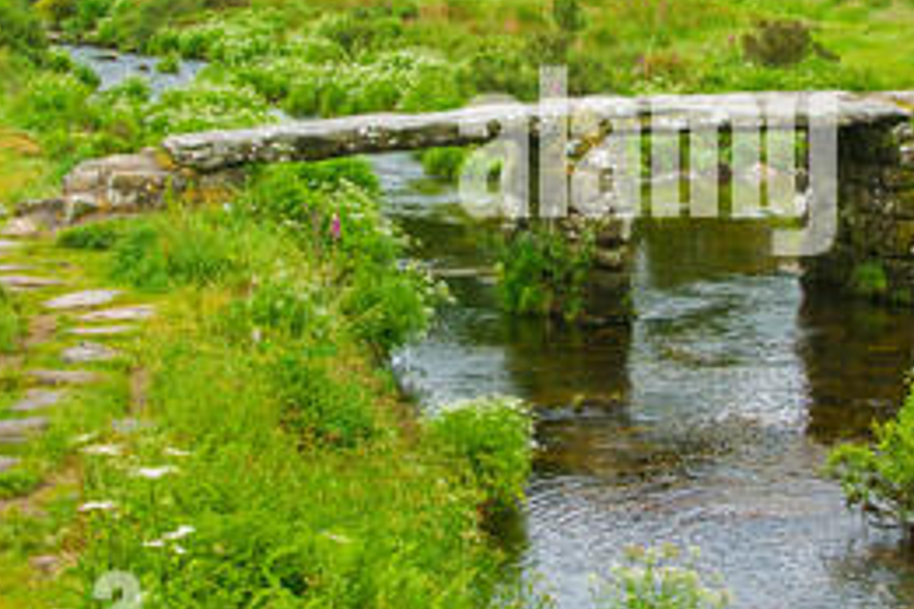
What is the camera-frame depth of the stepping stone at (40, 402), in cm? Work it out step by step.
Edge pixels: (14, 404), (60, 396)
Physical size parallel to the image plane ≈ 29.5 cm
Apparent size = √((60 - 14)² + (404 - 396)²) = 47 px
Focal length ≈ 1730 px
Distance = focal length · physical size / apparent size = 1730 · 29.5 / 47 = 1085.9 cm
